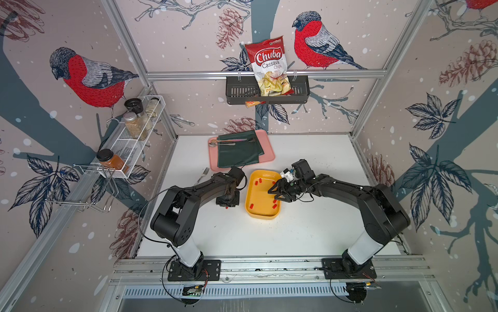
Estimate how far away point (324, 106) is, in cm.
115.7
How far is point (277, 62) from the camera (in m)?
0.852
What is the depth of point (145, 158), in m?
0.974
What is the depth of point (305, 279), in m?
0.739
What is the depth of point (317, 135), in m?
1.247
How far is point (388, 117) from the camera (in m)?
0.957
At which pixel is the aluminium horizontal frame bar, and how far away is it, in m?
(150, 72), 0.941 m
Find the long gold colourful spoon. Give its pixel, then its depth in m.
(212, 141), 1.192 m
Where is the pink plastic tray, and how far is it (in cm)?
(263, 136), 121.6 cm
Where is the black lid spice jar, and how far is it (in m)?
(133, 105), 0.746 m
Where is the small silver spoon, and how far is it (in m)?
(211, 144), 1.162 m
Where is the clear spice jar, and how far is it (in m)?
(152, 107), 0.862 m
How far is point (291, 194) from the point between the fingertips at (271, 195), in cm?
10.8
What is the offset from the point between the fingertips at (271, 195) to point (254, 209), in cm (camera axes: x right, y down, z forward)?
-7.8, 7.7, 3.8
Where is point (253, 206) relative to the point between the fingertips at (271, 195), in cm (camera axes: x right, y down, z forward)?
-8.2, 6.7, 5.0
